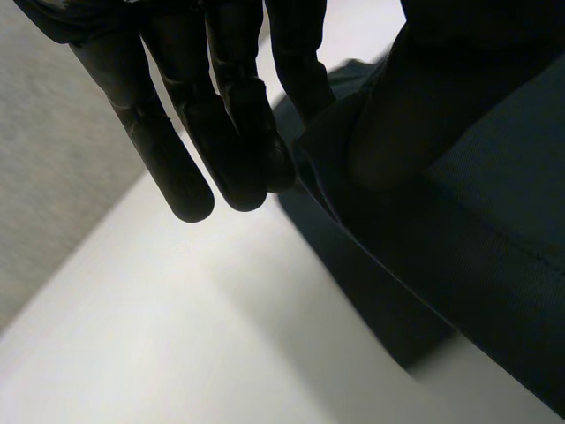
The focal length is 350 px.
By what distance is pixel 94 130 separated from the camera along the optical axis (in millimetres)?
561

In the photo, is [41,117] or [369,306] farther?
[41,117]

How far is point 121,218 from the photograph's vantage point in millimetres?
554

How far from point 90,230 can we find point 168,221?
23.5 centimetres

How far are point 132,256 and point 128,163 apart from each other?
227 millimetres

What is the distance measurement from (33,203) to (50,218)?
34 mm

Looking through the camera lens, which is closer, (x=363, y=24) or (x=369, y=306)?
(x=369, y=306)

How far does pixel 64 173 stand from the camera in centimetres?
55.2

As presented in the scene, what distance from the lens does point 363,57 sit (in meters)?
0.397

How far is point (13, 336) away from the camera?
20.41 inches

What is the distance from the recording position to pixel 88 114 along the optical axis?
551 mm

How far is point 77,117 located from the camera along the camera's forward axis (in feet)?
1.781

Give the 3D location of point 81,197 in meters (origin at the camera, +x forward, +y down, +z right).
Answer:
(0.573, -0.029, -0.336)

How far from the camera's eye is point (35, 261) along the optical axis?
1.826 feet

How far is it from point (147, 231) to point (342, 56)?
13.41 inches

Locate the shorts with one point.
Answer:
[494, 256]

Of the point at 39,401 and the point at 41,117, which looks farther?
the point at 41,117

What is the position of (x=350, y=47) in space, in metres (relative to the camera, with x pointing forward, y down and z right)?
(0.434, -0.211, 0.085)
